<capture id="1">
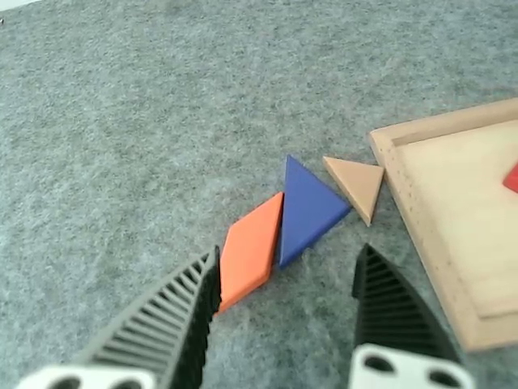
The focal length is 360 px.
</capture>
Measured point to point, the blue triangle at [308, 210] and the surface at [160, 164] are 0.102 meters apart.
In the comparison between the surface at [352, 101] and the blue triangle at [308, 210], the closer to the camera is the blue triangle at [308, 210].
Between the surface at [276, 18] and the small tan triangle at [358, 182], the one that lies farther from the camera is the surface at [276, 18].
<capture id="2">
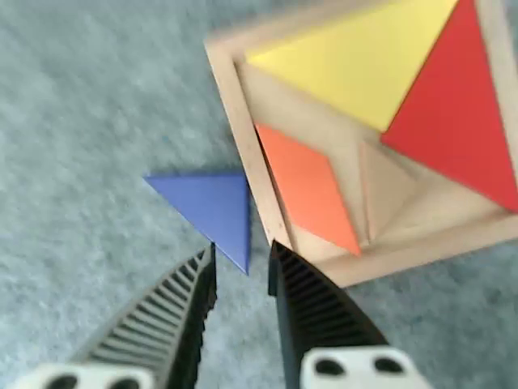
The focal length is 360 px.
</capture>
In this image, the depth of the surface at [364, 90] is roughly 0.155 meters.
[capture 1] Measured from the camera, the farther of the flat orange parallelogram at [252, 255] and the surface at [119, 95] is the surface at [119, 95].
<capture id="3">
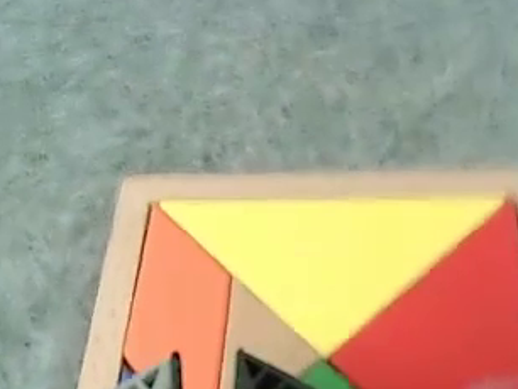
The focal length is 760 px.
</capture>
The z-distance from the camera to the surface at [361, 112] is 0.238 meters.
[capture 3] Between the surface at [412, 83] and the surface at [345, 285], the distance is 0.080 meters.
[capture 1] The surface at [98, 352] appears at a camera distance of 0.082 meters.
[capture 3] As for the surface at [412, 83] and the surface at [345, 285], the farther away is the surface at [412, 83].
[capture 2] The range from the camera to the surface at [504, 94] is 0.155 meters.
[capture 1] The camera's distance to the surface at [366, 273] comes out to 0.111 meters.
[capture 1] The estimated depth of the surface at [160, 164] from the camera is 0.231 meters.
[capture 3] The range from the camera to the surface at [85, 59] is 0.267 meters.
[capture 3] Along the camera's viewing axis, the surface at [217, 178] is 0.221 meters out.
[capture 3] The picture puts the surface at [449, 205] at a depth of 0.206 meters.
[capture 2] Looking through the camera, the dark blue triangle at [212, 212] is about 0.174 meters away.
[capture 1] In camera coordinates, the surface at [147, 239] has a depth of 0.205 meters.
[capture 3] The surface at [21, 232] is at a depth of 0.225 meters.
